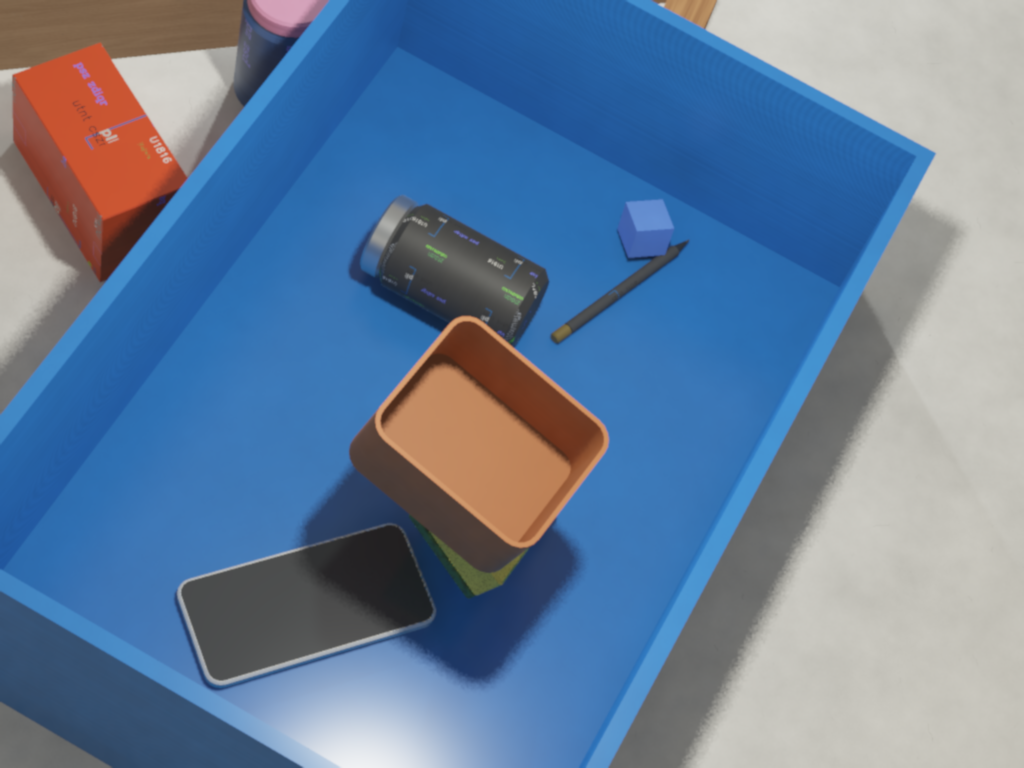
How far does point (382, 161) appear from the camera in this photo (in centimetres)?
159.5

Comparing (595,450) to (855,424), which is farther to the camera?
(855,424)

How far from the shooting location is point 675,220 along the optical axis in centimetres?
161.8

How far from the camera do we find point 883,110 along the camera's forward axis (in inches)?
67.41

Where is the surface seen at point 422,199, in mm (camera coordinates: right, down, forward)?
(-65, -134, 1585)

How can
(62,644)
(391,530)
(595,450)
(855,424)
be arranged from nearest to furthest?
(62,644), (595,450), (391,530), (855,424)

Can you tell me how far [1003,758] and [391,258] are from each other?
0.531m

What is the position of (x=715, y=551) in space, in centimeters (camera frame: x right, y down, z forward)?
(12.1, 9.9, 129.4)

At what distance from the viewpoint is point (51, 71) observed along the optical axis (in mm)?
1488

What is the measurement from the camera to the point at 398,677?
139.7 cm

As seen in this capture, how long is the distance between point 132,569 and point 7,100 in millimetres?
381

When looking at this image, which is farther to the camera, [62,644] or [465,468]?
[465,468]

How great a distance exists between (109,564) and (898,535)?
542mm

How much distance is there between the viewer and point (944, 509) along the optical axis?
1.540m

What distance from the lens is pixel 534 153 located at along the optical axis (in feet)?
5.330

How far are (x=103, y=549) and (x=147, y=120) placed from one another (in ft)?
0.974

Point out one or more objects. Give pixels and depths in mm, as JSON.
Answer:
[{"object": "phone", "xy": [305, 604], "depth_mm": 1401}, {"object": "pen", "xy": [616, 293], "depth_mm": 1565}]

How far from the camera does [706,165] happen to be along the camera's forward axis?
5.195ft
